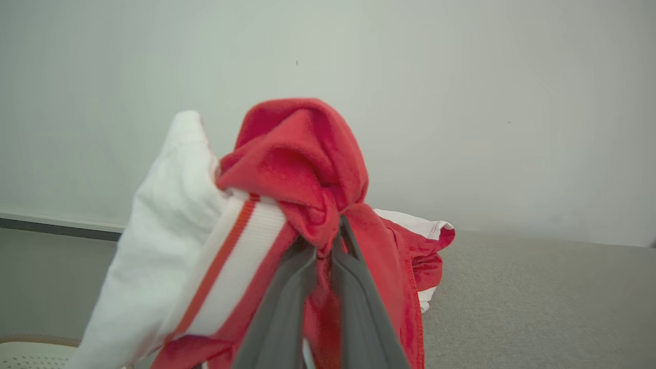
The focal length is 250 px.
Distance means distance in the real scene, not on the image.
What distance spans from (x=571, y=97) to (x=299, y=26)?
2.067 ft

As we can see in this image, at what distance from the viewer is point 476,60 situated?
0.52 meters

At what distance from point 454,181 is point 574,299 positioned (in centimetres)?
38.0

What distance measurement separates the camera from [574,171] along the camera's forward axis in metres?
0.63

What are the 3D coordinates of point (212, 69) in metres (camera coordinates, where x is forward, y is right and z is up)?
(0.556, -0.259, 0.305)

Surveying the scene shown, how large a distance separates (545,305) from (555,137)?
1.564ft

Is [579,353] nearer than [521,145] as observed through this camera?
Yes

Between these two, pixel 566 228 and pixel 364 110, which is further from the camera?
pixel 566 228

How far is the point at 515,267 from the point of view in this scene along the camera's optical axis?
40.2 centimetres

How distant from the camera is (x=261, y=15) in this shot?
502mm

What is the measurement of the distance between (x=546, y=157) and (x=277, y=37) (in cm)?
71.2

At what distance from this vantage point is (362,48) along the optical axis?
525 mm

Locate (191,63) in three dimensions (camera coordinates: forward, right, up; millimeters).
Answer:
(550, -306, 317)

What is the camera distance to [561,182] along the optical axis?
2.124ft

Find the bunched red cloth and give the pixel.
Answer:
(303,169)

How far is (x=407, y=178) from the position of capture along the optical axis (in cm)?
67.2

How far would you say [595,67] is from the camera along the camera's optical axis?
50.9 cm

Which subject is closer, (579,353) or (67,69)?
(579,353)
